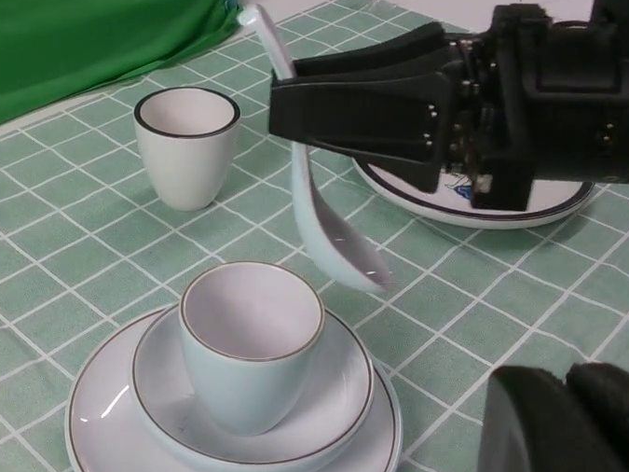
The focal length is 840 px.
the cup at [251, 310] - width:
0.066 m
